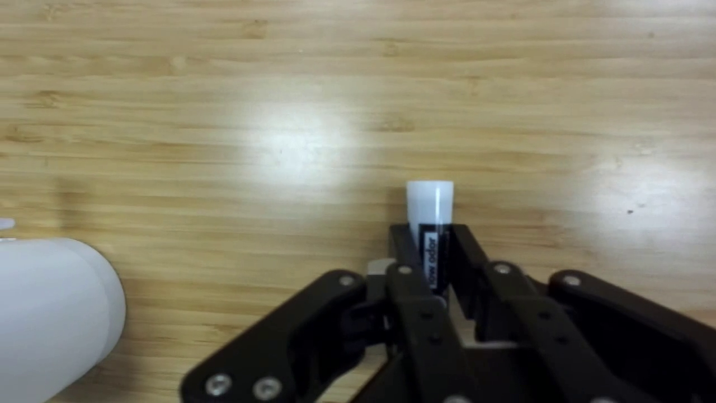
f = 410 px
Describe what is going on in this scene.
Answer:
A gripper reaches in from the bottom of the view, with a marker between its fingers. Below it is a wooden surface with visible grain and patches of reflected light. A rounded object sits partly in view at the left edge.
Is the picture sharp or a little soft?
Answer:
A little soft
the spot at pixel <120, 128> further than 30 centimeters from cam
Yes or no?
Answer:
No.
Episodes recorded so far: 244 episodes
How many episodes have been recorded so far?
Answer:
244 episodes
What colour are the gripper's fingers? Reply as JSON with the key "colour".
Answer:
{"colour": "black"}
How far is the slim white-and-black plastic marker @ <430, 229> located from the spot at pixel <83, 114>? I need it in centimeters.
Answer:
Approximately 16.2 centimeters.
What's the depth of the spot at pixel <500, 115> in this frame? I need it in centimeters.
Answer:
Approximately 17.2 centimeters.
